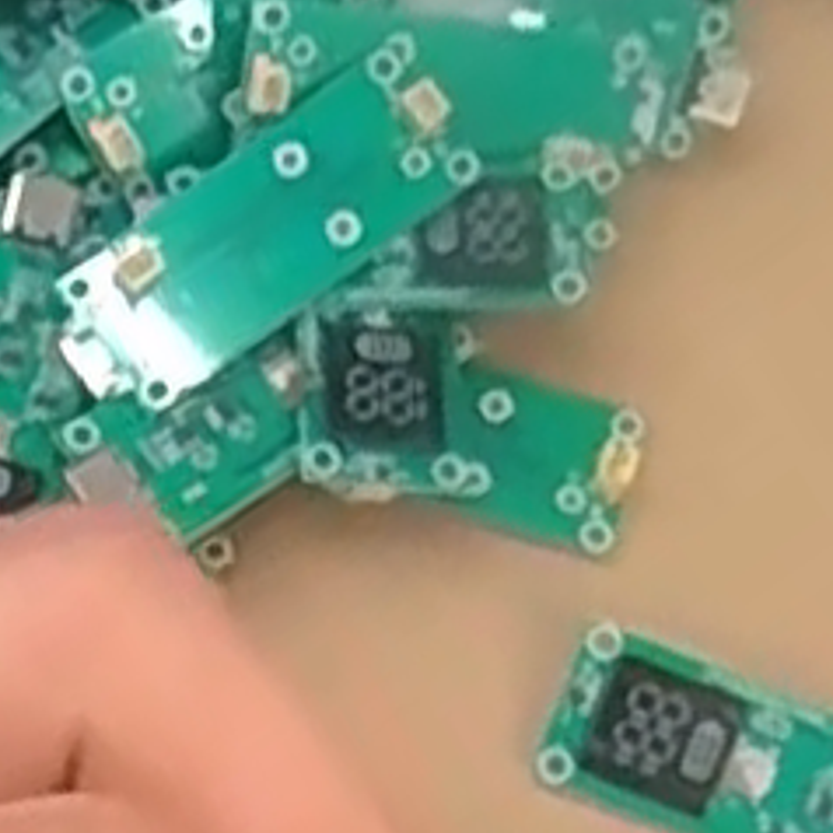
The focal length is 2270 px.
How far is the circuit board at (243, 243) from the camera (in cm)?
25.7
